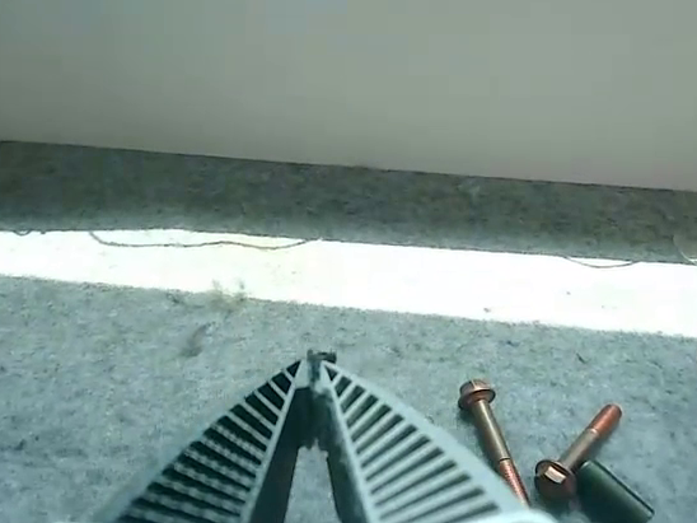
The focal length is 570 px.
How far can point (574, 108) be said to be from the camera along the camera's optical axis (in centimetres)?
48.0

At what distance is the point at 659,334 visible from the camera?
0.374 meters

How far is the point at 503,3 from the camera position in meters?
0.429

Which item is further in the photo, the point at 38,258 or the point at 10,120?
the point at 10,120

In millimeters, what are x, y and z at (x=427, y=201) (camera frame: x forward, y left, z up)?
(477, -66, 50)

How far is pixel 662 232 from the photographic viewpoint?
1.540 feet

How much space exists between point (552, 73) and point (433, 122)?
0.327 ft

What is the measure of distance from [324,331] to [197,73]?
24.7cm

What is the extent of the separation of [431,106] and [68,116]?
0.304 metres

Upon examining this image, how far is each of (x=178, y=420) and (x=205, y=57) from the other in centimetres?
29.2

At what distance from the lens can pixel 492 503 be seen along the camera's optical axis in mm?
83

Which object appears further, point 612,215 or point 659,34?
point 612,215

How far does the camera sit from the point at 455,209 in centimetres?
47.1

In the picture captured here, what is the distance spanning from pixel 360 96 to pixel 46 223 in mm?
258

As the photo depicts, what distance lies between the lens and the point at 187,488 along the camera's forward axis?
9.0 centimetres

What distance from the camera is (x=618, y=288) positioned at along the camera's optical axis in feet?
1.336

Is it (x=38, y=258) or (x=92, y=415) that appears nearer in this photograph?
(x=92, y=415)

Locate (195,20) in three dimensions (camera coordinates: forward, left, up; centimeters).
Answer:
(43.8, 11.5, 18.1)

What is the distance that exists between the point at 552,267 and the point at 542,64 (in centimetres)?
16.4

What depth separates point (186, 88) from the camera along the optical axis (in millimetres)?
470

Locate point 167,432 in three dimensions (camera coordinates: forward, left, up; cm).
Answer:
(28.7, 9.1, -8.6)

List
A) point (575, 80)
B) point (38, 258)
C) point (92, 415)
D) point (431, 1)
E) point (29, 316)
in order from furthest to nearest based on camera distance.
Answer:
point (575, 80) → point (431, 1) → point (38, 258) → point (29, 316) → point (92, 415)

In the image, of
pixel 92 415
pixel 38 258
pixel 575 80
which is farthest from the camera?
pixel 575 80
